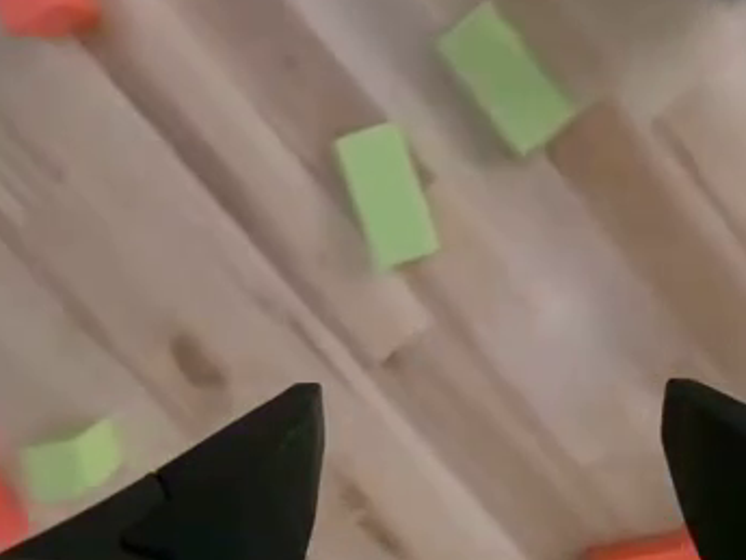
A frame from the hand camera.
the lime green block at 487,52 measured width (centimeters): 2.9
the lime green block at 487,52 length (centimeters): 6.2
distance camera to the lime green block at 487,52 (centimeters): 30.1
